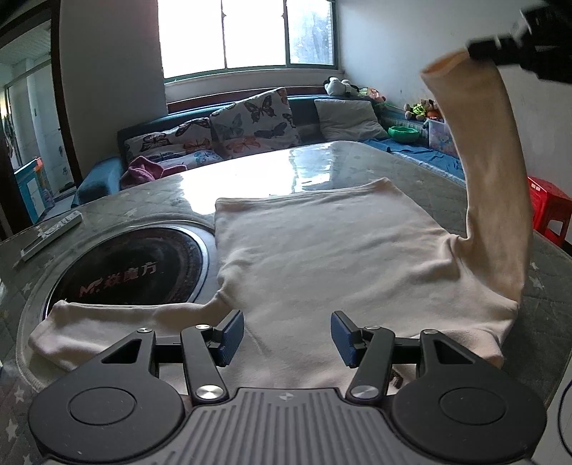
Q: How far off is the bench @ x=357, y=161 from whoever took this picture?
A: 56.6 centimetres.
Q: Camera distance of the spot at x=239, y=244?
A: 30.8 centimetres.
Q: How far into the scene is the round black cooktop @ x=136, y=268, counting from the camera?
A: 29.5 centimetres.
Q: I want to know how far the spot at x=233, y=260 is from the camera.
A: 27.2 centimetres.
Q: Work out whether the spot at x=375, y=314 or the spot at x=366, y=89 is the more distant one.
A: The spot at x=366, y=89.
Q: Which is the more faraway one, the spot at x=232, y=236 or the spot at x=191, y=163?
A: The spot at x=191, y=163.
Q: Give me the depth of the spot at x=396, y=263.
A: 26.6 centimetres.
